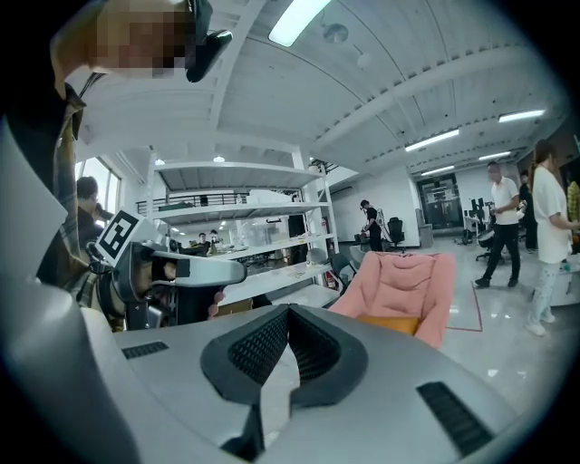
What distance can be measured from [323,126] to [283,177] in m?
1.462

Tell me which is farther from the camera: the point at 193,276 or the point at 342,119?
the point at 342,119

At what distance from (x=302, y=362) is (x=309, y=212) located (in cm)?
220.8

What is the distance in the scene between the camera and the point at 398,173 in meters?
3.667

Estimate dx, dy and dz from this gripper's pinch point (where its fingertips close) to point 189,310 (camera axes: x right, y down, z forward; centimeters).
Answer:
(-12.8, 4.7, 4.1)

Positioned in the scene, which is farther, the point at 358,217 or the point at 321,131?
the point at 358,217

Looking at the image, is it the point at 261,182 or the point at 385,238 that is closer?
the point at 261,182

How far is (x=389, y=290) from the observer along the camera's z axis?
77.8 centimetres

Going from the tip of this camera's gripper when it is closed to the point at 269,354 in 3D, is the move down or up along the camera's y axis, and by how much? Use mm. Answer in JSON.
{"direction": "down", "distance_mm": 29}

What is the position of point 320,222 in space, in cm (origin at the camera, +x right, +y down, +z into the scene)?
(44.5, -20.2, 194.8)

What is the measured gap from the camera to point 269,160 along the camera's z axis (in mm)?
3367

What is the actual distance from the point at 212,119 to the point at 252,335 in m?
2.246

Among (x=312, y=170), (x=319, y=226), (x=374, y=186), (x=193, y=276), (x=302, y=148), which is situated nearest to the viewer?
(x=193, y=276)

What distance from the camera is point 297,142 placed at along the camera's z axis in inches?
88.27

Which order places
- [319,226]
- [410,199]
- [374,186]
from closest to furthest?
[319,226], [410,199], [374,186]

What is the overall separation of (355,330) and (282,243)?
1.368 metres

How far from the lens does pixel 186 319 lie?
14.5 cm

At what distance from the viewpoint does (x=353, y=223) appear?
5133 millimetres

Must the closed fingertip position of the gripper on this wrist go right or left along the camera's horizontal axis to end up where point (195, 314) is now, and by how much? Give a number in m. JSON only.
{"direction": "left", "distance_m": 0.122}

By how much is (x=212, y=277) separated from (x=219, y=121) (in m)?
2.489

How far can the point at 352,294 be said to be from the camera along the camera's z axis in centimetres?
85.0

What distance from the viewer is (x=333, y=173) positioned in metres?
4.510

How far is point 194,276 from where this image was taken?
12.3cm

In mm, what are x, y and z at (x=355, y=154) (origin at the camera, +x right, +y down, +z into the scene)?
(1755, -2180, 3116)

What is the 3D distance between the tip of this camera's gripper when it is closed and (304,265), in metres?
1.898

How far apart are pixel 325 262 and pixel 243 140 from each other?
224.1 cm

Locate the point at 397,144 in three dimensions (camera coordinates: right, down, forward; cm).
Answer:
(269.7, -230.4, 251.5)
